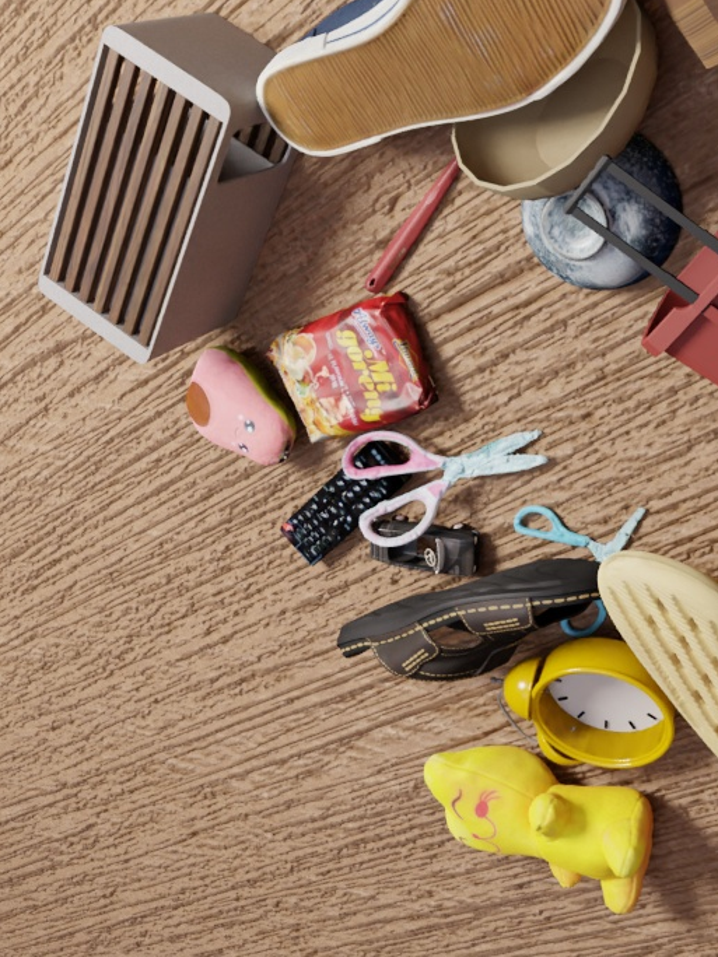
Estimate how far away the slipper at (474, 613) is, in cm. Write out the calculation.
Edges: (342, 653), (596, 582)
True span parallel to the image plane ≈ 20.9 cm
Span in pixels = √((596 - 342)² + (653 - 582)²) = 264 px
Focal length ≈ 1280 px
Distance = focal length · true span / span in pixels = 1280 · 20.9 / 264 = 101.3 cm
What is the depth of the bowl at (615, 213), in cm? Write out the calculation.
Edges: (540, 263), (679, 181)
True span parallel to the image plane ≈ 10.9 cm
Span in pixels = √((679 - 540)² + (263 - 181)²) = 161 px
Distance = focal length · true span / span in pixels = 1280 · 10.9 / 161 = 86.7 cm
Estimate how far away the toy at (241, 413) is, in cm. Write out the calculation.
Edges: (189, 380), (296, 434)
True span parallel to the image plane ≈ 10.1 cm
Span in pixels = √((296 - 189)² + (434 - 380)²) = 120 px
Distance = focal length · true span / span in pixels = 1280 · 10.1 / 120 = 107.7 cm
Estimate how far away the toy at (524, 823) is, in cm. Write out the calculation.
Edges: (426, 761), (648, 863)
True span parallel to the image plane ≈ 20.3 cm
Span in pixels = √((648 - 426)² + (863 - 761)²) = 244 px
Distance = focal length · true span / span in pixels = 1280 · 20.3 / 244 = 106.5 cm
